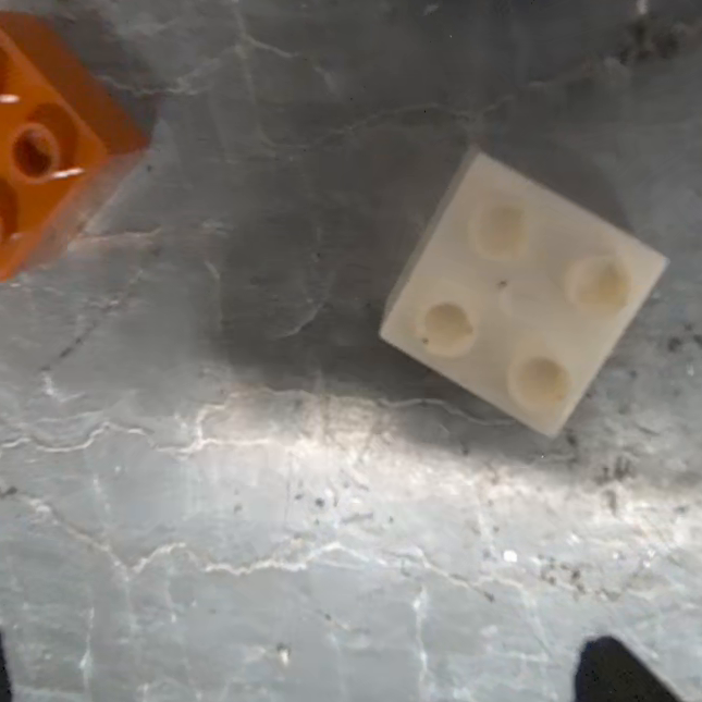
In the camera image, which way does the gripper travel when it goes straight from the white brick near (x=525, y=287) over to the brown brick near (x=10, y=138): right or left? left
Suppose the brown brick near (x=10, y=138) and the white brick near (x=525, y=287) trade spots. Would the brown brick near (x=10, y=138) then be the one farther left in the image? no
